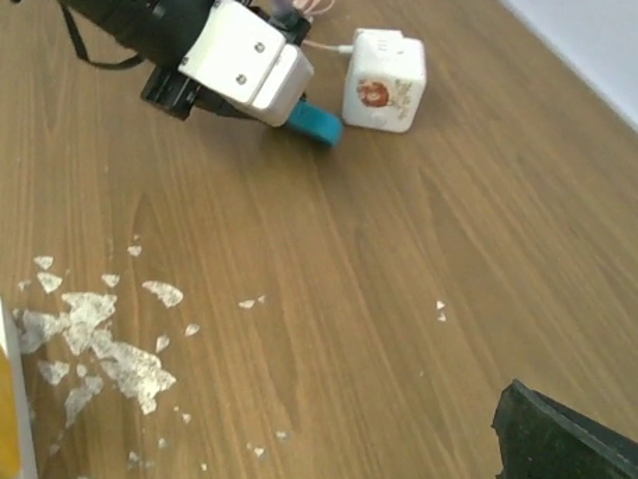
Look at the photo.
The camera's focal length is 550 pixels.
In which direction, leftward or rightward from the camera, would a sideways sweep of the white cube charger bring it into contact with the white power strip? leftward
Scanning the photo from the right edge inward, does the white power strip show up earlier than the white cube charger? no
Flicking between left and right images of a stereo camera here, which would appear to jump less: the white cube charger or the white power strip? the white cube charger
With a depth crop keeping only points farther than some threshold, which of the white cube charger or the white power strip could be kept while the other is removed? the white cube charger
